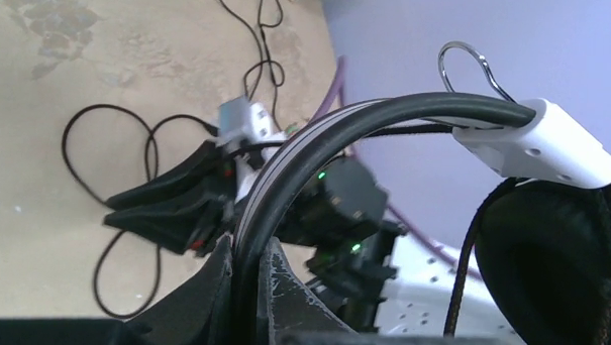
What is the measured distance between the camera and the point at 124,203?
0.395 m

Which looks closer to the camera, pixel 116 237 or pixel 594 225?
pixel 594 225

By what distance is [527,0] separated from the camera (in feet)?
2.298

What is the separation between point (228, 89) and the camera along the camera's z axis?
65.4 cm

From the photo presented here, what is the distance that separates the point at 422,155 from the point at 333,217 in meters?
0.542

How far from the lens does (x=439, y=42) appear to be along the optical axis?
2.613ft

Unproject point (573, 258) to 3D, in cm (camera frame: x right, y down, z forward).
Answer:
(9.5, 3.1, 16.0)

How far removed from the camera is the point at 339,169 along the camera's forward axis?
362 mm

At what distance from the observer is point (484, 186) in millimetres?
794

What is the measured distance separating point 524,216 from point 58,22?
50.9 cm

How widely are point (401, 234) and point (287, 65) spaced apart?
0.432 meters

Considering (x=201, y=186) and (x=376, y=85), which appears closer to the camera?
(x=201, y=186)

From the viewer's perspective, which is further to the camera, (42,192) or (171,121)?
(171,121)

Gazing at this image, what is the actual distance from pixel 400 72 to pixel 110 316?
0.658 meters

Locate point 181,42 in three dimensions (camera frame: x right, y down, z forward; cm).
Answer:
(-17.5, -18.2, 59.8)

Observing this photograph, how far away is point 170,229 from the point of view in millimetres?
388

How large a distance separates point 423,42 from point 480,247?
2.250ft

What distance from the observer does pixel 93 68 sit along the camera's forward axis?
1.629ft

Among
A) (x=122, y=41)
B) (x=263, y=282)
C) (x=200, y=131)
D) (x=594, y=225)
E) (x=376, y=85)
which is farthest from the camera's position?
(x=376, y=85)

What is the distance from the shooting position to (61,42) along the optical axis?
1.547 feet

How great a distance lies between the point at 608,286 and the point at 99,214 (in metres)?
0.469

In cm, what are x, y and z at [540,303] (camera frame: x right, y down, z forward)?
(9.9, 5.5, 18.9)

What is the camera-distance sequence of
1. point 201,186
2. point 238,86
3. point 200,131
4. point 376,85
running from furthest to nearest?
1. point 376,85
2. point 238,86
3. point 200,131
4. point 201,186
